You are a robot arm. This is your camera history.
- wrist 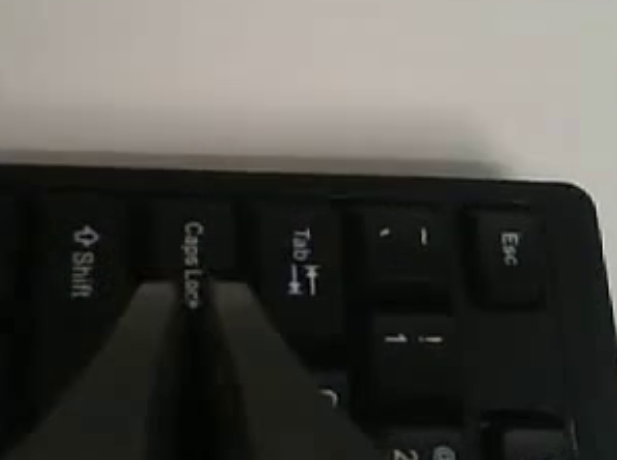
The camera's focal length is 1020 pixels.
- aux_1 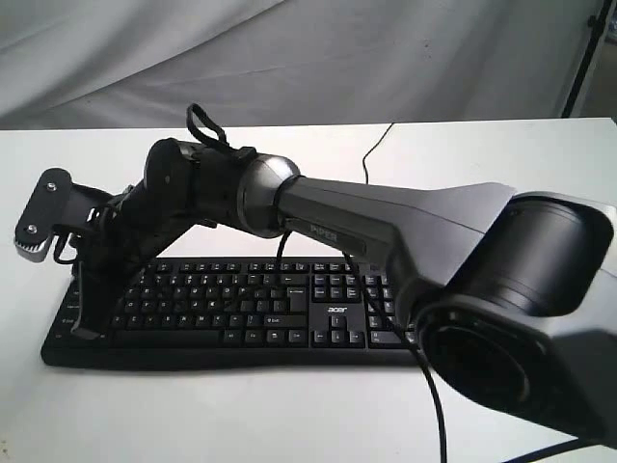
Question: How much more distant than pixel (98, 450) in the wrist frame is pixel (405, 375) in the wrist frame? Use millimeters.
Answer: ~99 mm

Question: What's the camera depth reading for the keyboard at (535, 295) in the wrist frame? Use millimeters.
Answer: ~190 mm

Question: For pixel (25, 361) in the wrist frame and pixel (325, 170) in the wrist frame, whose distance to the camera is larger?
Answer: Pixel (325, 170) in the wrist frame

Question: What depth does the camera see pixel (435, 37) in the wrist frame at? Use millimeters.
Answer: ~222 mm

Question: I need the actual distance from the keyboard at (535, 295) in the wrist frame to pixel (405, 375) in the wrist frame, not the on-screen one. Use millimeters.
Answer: ~29 mm

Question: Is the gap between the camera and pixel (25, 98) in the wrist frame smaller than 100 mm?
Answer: No

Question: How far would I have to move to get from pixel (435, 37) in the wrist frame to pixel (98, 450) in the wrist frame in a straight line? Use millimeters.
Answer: ~161 mm

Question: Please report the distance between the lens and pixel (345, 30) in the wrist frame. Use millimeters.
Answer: ~217 mm

